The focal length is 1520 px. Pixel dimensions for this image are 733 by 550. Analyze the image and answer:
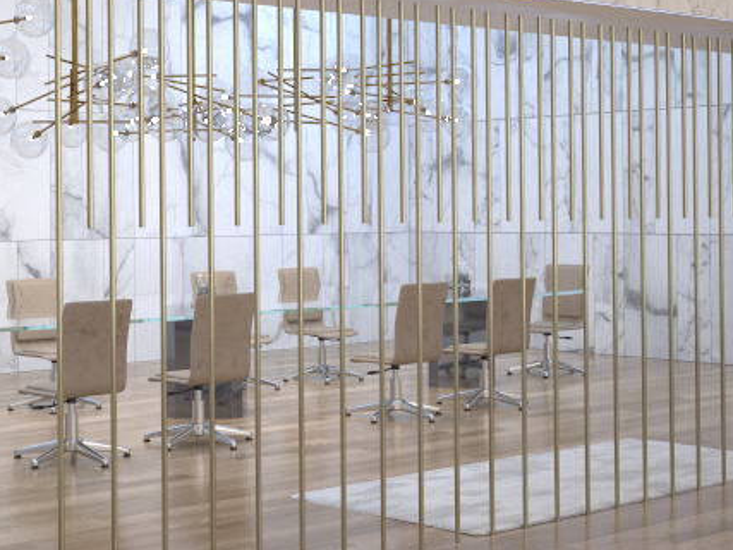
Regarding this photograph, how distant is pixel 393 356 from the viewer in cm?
1097

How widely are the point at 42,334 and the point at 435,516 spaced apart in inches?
205

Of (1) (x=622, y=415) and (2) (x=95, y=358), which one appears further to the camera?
(1) (x=622, y=415)

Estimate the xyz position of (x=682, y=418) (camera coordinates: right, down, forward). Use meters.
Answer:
(2.26, 1.02, 11.32)

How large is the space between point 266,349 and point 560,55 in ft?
14.6

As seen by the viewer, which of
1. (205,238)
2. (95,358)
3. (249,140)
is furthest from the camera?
(205,238)

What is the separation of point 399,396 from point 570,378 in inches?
118

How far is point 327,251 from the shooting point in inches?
673

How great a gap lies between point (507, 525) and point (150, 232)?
8576 mm

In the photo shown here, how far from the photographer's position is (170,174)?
1552 centimetres

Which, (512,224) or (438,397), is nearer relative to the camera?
(438,397)

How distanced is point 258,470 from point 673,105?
33.2 ft

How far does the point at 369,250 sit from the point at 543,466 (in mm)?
8660

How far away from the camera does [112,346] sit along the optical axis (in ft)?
18.7

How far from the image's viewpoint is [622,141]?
15.9 metres

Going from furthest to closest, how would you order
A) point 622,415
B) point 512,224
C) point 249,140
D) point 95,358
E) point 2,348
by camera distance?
1. point 512,224
2. point 2,348
3. point 622,415
4. point 249,140
5. point 95,358

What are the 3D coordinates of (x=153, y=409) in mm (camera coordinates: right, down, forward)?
(-1635, 1035, 11652)

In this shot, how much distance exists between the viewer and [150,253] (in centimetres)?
1537

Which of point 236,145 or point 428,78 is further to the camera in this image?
point 428,78

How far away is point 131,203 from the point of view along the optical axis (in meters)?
15.2

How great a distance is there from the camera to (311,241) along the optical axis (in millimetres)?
16938

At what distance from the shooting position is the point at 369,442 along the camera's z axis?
10.1m

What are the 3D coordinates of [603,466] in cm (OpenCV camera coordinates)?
(136, 111, 910)
